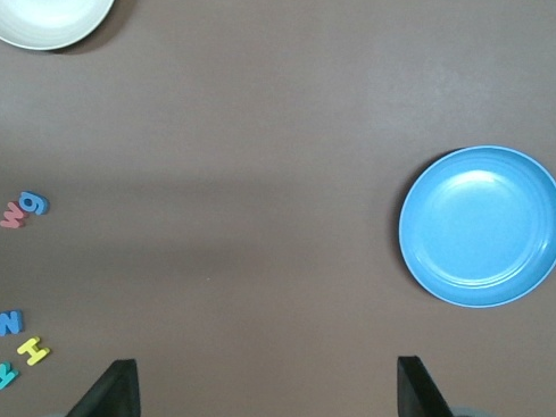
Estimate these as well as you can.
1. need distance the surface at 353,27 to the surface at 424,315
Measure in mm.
approximately 367 millimetres
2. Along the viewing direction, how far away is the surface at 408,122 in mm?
approximately 522 millimetres
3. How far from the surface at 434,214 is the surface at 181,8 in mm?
approximately 393 millimetres
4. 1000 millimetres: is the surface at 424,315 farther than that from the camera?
no
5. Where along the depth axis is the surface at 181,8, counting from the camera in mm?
approximately 526 millimetres
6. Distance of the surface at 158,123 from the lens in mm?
approximately 549 millimetres
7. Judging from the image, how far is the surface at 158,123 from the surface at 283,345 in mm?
approximately 327 millimetres
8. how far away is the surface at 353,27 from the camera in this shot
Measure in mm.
approximately 511 millimetres
